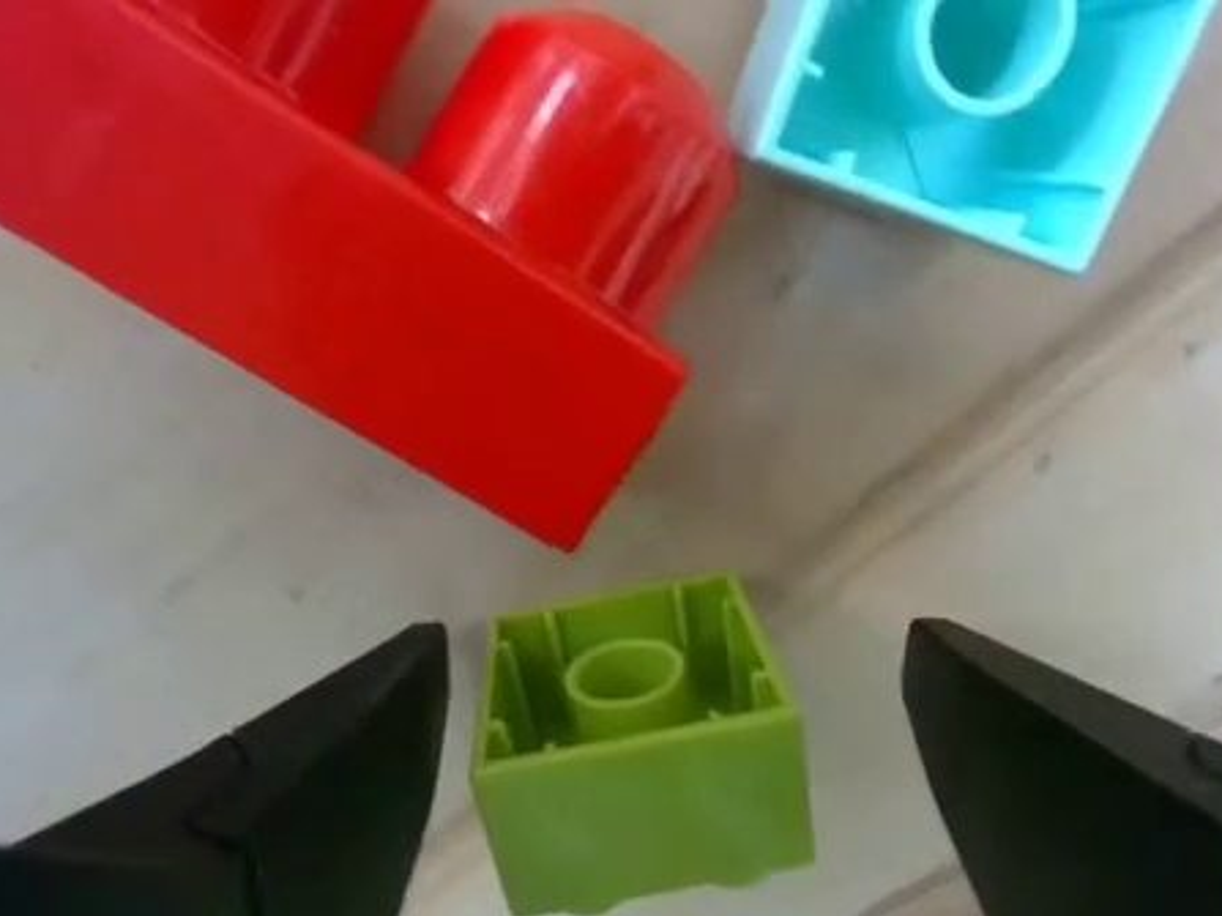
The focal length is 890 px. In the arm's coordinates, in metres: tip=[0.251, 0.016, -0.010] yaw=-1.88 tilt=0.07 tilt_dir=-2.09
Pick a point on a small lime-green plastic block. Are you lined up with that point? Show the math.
Small lime-green plastic block: pixel (638, 739)
Going straight down, the gripper lands at: (685, 653)
Error right in the picture ≈ -0.008 m
Error up in the picture ≈ 0.004 m
Picture right, in the arm's axes = (cos(yaw), sin(yaw)) = (cos(-1.88), sin(-1.88)) = (-0.304, -0.953)
Picture up, in the arm's axes = (-sin(yaw), cos(yaw)) = (0.953, -0.304)
Move = error right × picture right + error up × picture up = -0.008 × (-0.304, -0.953) + 0.004 × (0.953, -0.304) = (0.006, 0.006) m
Goal = tip + move = (0.251, 0.016) + (0.006, 0.006) = (0.257, 0.022) m
Length of the move = √(0.006² + 0.006²) = 0.008 m
Lined up (within 0.02 m)? 0.008 < 0.02, so yes
